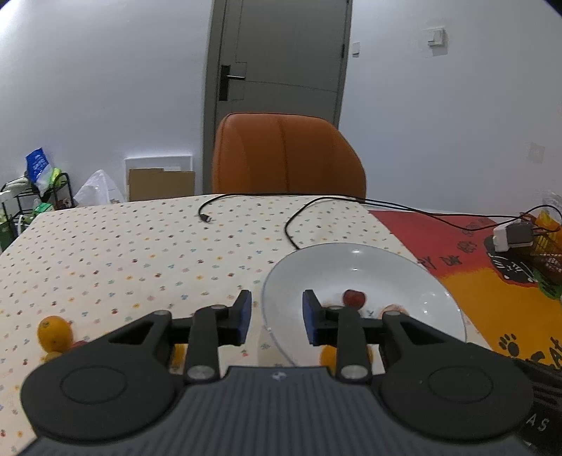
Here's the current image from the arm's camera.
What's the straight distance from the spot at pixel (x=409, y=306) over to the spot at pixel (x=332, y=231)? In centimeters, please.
Going straight from the spot at pixel (x=409, y=306) to the spot at pixel (x=332, y=231) covers 19.2 cm.
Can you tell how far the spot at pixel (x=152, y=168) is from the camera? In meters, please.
The spot at pixel (x=152, y=168) has a depth from the camera of 1.505 m.
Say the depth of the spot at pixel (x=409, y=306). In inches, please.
Relative to the camera, the spot at pixel (x=409, y=306) sits at a depth of 10.5 in.
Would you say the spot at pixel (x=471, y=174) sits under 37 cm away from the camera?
no
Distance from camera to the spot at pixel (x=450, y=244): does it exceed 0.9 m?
no
